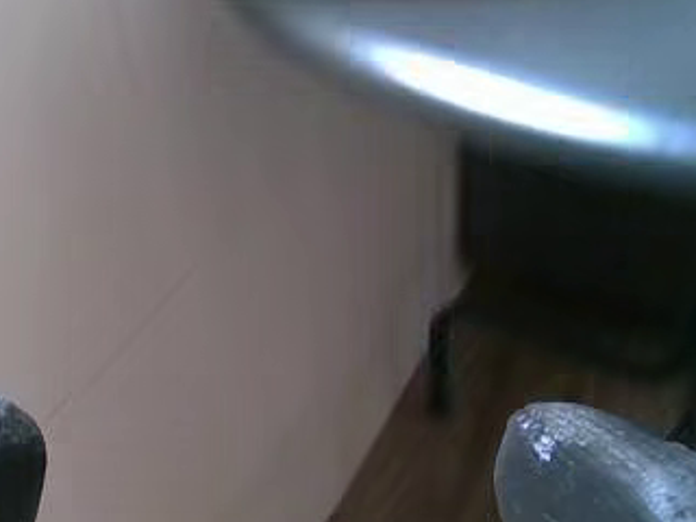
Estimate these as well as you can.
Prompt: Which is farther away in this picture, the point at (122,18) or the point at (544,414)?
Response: point at (122,18)

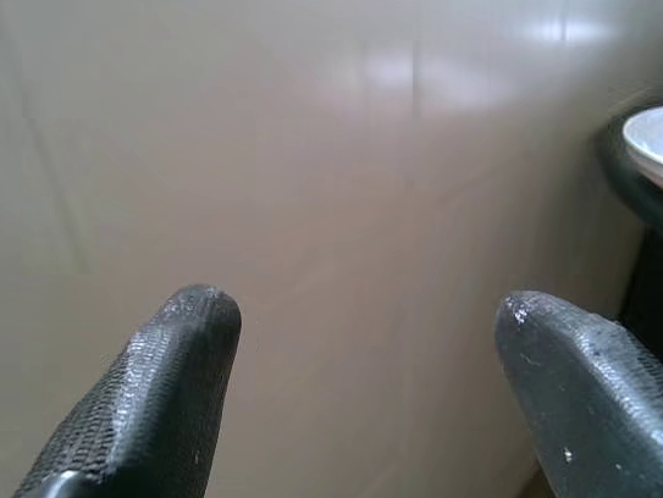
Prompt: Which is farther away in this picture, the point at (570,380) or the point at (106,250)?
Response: point at (106,250)

